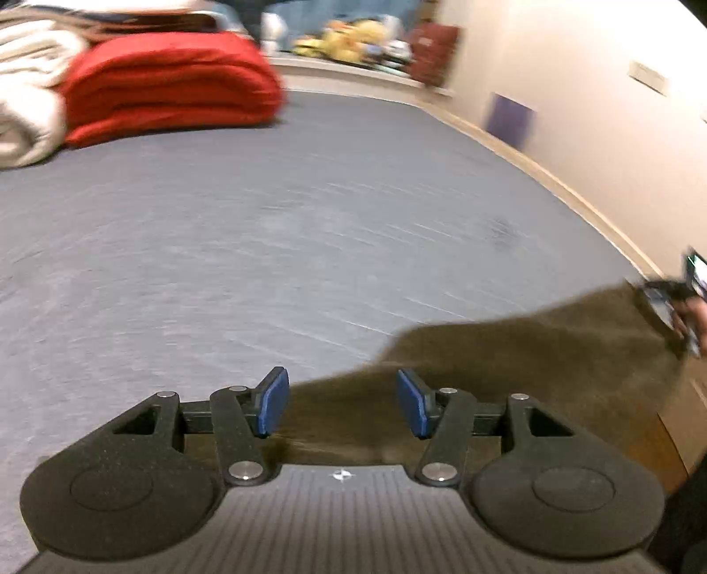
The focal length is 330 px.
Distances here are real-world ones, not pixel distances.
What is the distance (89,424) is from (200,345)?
4.91 inches

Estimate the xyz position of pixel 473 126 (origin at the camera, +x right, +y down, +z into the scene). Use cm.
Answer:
(54.7, -72.4, 119.4)

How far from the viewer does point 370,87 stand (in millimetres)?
1279

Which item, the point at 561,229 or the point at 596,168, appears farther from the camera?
the point at 596,168

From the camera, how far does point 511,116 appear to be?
1.194 m

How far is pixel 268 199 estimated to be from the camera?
47.2 cm

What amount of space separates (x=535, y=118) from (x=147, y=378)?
1750mm

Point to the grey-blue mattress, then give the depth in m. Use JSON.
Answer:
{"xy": [309, 220], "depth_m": 0.450}

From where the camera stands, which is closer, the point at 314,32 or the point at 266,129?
the point at 266,129

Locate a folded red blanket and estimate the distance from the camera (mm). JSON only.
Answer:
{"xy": [172, 84], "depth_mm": 554}

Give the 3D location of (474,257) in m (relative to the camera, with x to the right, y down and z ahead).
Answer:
(0.195, -0.059, 0.469)

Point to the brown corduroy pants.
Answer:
(530, 353)

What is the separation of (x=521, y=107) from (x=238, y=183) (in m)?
1.376

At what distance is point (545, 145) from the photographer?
1.225 metres

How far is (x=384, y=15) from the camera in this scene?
4.784 feet

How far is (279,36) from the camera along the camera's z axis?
1043 millimetres

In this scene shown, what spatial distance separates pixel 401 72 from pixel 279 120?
36.10 inches

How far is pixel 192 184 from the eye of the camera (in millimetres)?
468

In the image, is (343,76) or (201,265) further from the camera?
(343,76)

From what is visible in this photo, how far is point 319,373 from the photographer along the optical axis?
27.3 cm
